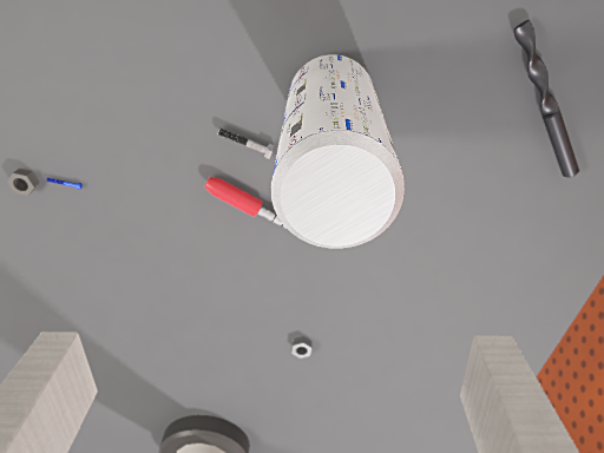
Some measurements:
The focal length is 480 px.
Operator: Is it the case that the bolt at (249, 143) is closer to the camera than the can at (335, 157)? (Y/N)
Robot: N
Operator: Is it the case that the nut at (19, 185) is closer to the camera than the spot at (270, 48)? (Y/N)
Robot: N
Operator: Is it the case that the spot at (413, 77) is closer to the camera than the spot at (387, 207)? (Y/N)
Robot: N
Operator: Is it the case that the spot at (350, 37) is closer to the camera than the spot at (454, 179)? (Y/N)
Robot: Y
Operator: Does the plug at (240, 199) lie beyond 40 centimeters of the camera? (Y/N)
Robot: N
Operator: Tell me how far into the scene the spot at (139, 39) sits, measured from the camera. Answer in centimetres. Round it. Digits only.
Robot: 29
Operator: What's the distance from my viewpoint to the spot at (418, 10) in centimetres? Round it. Digits only.
Robot: 27
